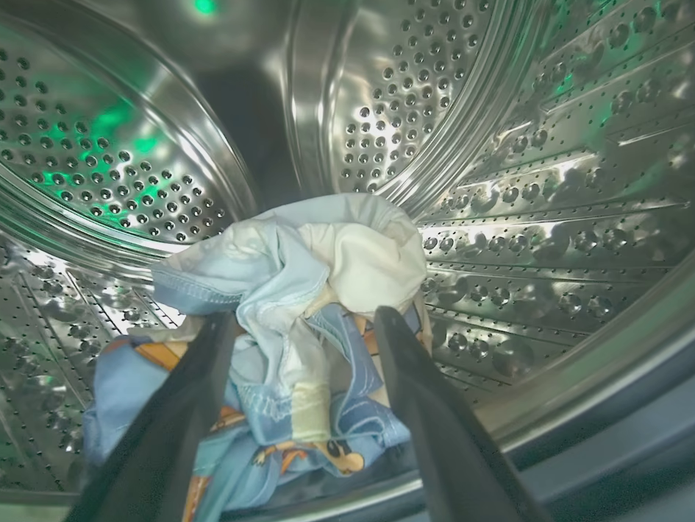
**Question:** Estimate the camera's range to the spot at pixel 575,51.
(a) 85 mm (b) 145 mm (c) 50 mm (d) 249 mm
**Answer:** d

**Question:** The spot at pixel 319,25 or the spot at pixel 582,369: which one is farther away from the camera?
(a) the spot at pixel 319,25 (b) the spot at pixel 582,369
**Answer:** a

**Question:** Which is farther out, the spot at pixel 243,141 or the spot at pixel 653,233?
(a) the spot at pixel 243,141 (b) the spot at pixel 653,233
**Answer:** a

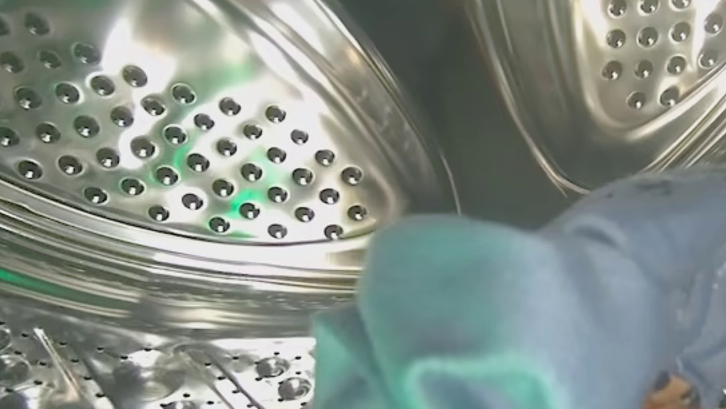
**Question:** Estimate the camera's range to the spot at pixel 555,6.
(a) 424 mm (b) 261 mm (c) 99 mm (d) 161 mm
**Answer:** b

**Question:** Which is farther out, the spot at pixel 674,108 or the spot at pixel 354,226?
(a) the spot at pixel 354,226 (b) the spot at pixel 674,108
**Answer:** a

